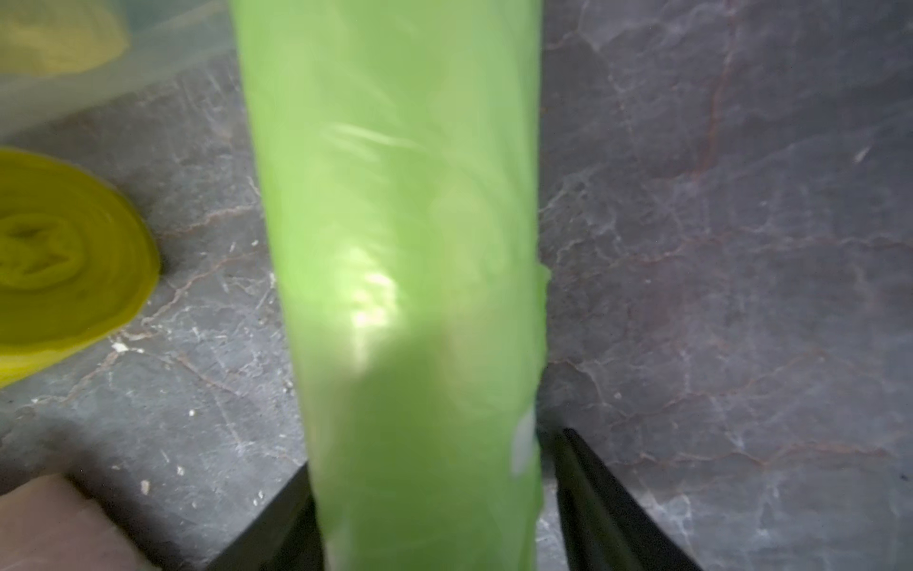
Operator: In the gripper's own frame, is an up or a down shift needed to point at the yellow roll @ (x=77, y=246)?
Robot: up
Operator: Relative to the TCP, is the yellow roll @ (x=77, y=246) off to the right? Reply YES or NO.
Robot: NO
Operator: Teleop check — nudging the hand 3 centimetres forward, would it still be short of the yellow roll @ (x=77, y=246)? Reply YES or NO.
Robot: NO
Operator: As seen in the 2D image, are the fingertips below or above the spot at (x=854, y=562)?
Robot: above
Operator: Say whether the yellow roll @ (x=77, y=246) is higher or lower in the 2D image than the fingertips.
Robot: higher
